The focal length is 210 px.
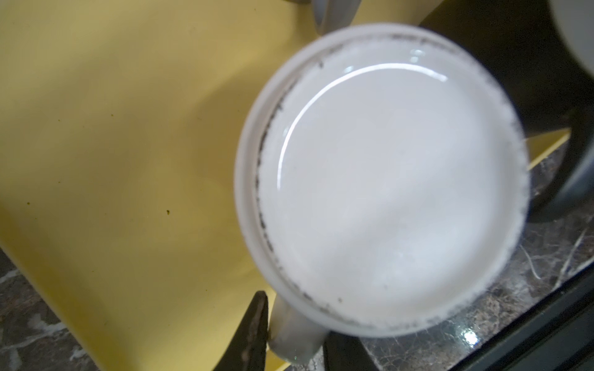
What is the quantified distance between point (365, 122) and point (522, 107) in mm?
84

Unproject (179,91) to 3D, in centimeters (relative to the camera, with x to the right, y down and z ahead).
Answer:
(-7.1, -5.5, 12.8)

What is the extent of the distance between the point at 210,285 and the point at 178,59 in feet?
0.441

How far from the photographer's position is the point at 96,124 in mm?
127

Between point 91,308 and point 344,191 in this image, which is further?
point 91,308

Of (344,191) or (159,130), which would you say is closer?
(344,191)

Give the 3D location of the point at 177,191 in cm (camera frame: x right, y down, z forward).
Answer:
(-7.4, 0.3, 13.1)

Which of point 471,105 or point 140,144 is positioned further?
point 140,144

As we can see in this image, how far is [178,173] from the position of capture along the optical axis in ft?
0.429

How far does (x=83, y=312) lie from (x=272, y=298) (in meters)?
0.117

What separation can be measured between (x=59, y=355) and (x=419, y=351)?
244 millimetres

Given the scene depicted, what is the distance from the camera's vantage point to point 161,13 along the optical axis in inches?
4.91

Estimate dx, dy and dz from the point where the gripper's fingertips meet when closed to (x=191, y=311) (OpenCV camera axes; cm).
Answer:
(-6.6, 2.6, 4.1)

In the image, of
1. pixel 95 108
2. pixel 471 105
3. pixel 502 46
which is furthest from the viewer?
pixel 95 108

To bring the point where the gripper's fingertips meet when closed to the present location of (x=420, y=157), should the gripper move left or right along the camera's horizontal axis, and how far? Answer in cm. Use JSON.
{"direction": "right", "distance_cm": 3.2}

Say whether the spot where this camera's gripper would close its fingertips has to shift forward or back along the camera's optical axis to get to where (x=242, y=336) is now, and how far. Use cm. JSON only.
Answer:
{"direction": "back", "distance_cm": 2.7}

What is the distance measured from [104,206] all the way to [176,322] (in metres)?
0.083

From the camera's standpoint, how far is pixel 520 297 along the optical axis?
5.68 inches

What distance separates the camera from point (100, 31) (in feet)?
0.407

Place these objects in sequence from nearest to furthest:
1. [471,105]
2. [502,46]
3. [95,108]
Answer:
[471,105], [502,46], [95,108]

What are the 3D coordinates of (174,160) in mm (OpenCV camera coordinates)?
(-75, -15, 130)

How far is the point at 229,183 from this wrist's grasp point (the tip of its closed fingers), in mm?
77

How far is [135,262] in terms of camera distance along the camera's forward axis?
0.132m

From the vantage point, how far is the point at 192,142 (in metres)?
0.130

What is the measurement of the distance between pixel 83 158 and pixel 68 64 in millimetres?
53

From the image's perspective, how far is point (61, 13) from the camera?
12.3cm

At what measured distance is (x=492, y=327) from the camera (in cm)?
14.5
